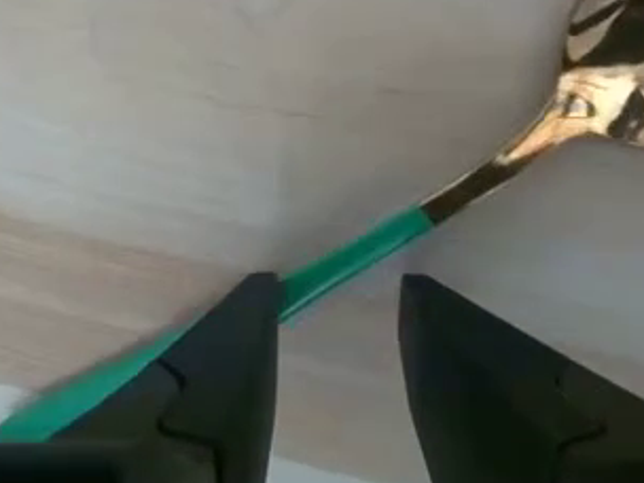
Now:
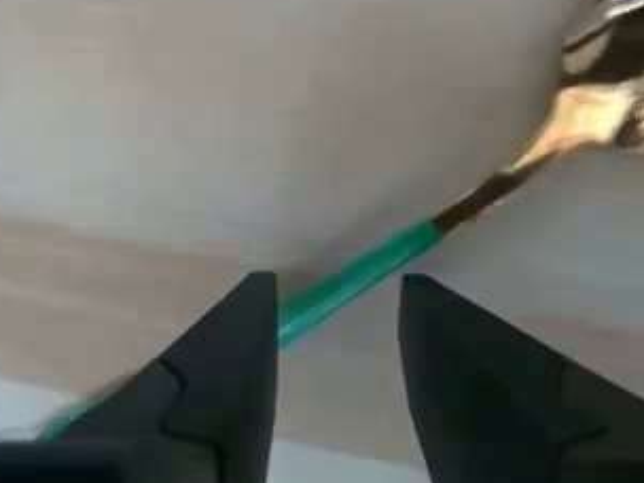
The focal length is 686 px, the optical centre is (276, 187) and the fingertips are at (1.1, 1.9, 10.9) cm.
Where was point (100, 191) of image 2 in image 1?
[56, 178]
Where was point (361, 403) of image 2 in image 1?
[345, 415]
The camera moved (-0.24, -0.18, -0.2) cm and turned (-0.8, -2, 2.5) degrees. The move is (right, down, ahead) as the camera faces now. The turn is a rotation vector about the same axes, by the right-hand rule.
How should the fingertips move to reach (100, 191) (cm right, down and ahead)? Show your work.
Match in image 1: (56, 178)
Lens distortion: small
Corrected for the turn = (56, 178) rotated by (0.8, 2, -2.5) degrees = (82, 178)
Shift in x = 82 - 100 = -18 px
Pixels from centre = 82 - 276 = -194 px
Depth = (focal length * move right - pixels from centre * move ahead) / shift = (686 * (-0.24) - (-194) * (-0.2)) / (-18) = (-164.64 - 38.8) / (-18) = -203.44 / (-18) = 11.3 cm
Right of the camera = (x - centre x) * depth / focal length = (100 - 276) * 11.3 / 686 = -2.9 cm
Down from the camera = (y - centre y) * depth / focal length = (191 - 187) * 11.3 / 686 = 0.1 cm
Offset = (right, down, depth) - fingertips = (-2.9, 0.1, 11.3) - (1.1, 1.9, 10.9) = (-4.0, -1.8, 0.4) cm
Between the fingers? maybe
